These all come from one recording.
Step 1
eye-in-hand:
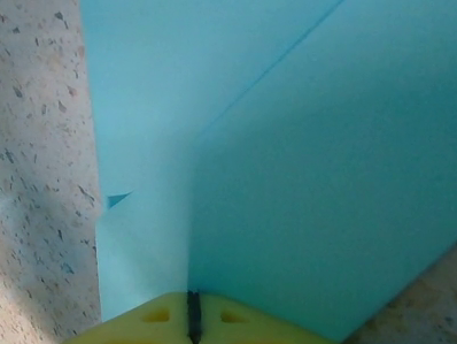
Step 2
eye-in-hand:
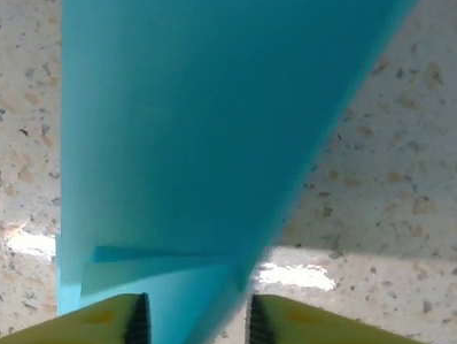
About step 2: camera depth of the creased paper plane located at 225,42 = 3.7 in
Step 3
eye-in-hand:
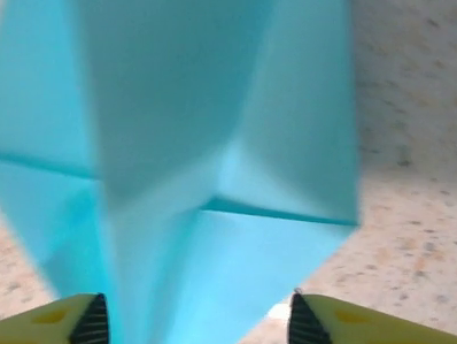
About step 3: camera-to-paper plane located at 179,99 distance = 5.4 in
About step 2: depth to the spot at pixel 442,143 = 4.0 in
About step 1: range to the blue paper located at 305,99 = 2.5 in
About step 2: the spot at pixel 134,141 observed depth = 4.1 in
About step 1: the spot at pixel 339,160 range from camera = 2.5 in
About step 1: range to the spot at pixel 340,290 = 2.8 in
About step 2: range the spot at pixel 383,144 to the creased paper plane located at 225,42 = 1.6 in
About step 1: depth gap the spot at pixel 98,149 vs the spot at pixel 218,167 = 0.8 in
